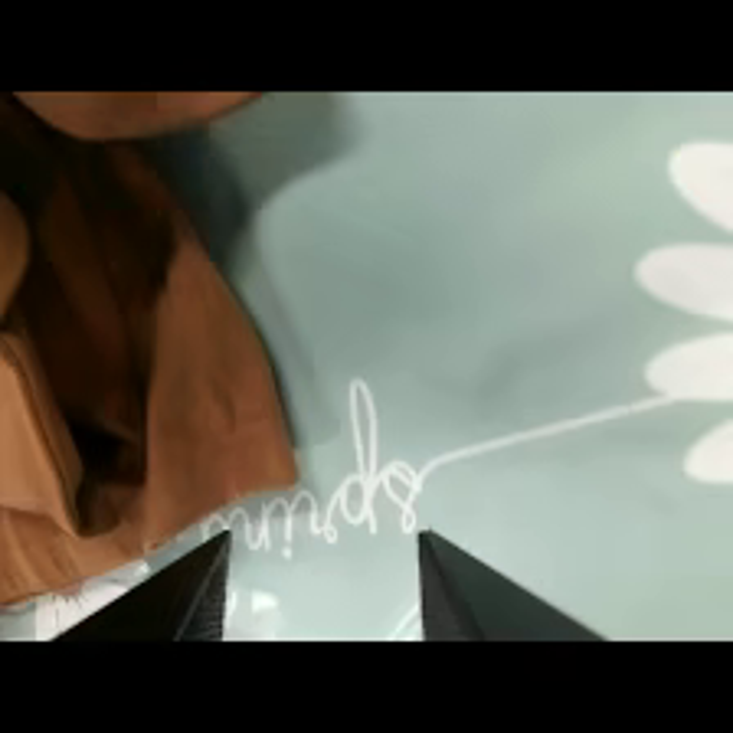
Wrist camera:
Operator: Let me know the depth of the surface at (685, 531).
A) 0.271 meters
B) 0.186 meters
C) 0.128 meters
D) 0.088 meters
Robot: B
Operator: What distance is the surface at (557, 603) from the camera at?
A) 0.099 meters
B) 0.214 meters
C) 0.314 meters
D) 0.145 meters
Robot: B
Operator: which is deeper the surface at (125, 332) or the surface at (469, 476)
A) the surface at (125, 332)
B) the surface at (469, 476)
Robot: A
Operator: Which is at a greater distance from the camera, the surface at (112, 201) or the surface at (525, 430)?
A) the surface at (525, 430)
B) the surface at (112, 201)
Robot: B
